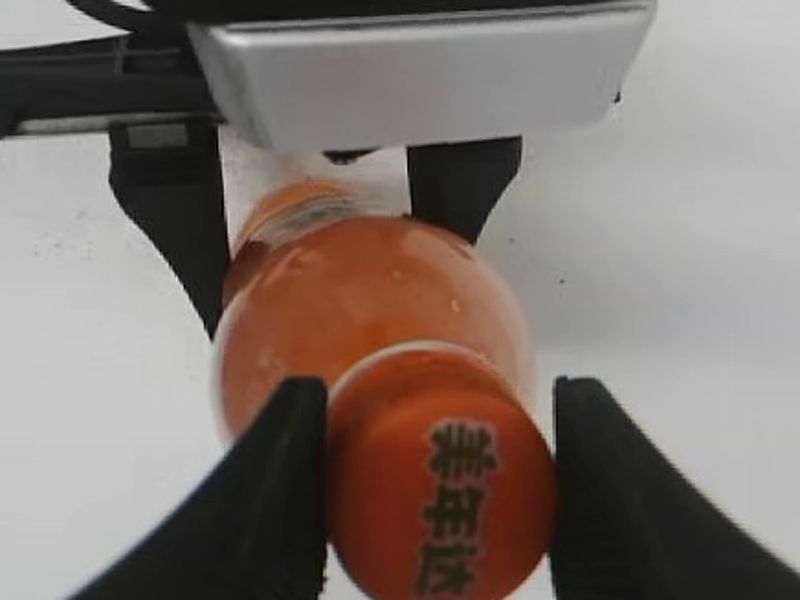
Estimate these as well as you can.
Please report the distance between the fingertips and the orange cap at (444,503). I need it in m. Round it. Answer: 0.02
